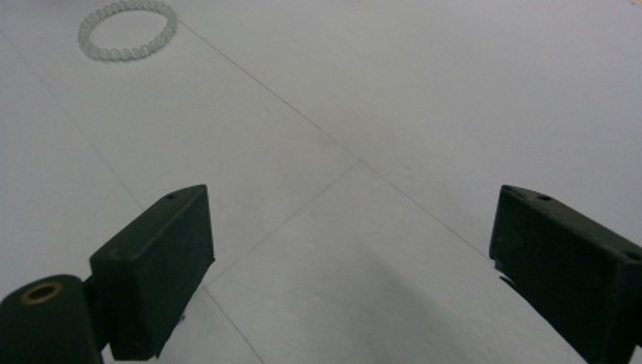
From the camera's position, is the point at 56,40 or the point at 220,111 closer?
the point at 220,111

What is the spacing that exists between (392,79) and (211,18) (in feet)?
0.443

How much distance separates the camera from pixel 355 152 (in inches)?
6.74

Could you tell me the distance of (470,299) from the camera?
133mm

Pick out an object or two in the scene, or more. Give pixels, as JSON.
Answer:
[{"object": "bracelet", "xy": [127, 29]}]

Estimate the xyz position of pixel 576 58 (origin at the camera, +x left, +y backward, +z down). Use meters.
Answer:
(-0.181, -0.231, -0.087)

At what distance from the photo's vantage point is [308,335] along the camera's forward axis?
122 mm

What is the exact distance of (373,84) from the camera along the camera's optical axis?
0.202 m

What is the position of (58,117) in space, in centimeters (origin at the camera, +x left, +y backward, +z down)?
(13.8, -17.2, -3.4)

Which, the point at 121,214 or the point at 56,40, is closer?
the point at 121,214

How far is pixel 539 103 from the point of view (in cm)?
20.1

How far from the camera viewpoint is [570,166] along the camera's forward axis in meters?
0.175

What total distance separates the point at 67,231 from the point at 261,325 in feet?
0.303

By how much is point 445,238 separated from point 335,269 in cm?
5.2

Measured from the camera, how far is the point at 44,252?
13.3 centimetres

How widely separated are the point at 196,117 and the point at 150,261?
0.131m

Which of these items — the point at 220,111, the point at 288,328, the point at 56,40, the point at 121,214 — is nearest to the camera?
the point at 288,328

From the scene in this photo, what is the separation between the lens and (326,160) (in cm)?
16.7
